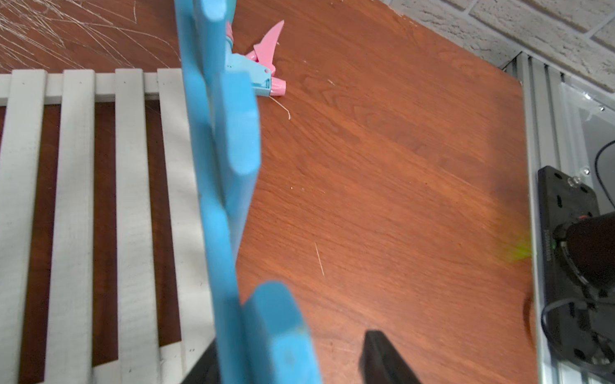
- true distance the spot at (x=459, y=300) to the spot at (x=347, y=183): 5.4 in
- depth to the spot at (x=347, y=183): 10.3 in
- range the spot at (x=14, y=343) to the spot at (x=408, y=304): 10.0 in
- lens-to-spot at (x=459, y=300) distance: 9.8 in
- estimated depth of the spot at (x=565, y=180): 13.4 in
- the spot at (x=404, y=78) depth value: 13.7 in
- the spot at (x=392, y=111) z distance from camera: 12.6 in
